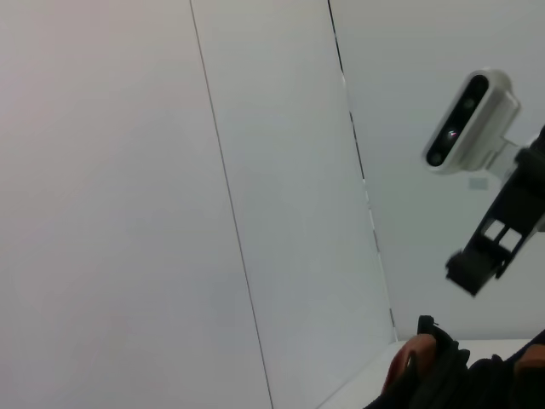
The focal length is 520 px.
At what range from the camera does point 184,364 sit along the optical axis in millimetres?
585

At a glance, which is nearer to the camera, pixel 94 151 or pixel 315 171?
pixel 94 151

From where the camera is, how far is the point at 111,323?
516 millimetres

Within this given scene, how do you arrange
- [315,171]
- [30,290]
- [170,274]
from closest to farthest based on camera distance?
[30,290]
[170,274]
[315,171]

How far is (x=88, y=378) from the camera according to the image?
1.613ft

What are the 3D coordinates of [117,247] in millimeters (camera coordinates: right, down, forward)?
(-152, 41, 529)

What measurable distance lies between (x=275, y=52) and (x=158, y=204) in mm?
350

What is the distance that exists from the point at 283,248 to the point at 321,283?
11.2 centimetres

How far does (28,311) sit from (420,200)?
0.697m

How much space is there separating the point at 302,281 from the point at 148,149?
333mm

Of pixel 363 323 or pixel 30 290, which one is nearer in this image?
pixel 30 290

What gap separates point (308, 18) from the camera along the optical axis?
0.897 m

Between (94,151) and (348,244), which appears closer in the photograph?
(94,151)

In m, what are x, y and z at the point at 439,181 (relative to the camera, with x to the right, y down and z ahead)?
(0.305, -0.044, 0.921)

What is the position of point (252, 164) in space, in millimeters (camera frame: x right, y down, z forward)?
(-20, -59, 720)

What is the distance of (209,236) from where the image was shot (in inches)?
25.03

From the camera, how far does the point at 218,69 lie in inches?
26.91

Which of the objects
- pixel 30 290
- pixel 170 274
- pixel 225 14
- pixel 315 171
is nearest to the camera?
pixel 30 290

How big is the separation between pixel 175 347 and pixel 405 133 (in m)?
0.583

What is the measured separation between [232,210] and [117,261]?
0.188 meters

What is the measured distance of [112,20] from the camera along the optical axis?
1.813 ft

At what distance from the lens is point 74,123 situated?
0.505 m

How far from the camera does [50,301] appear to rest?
1.544 feet
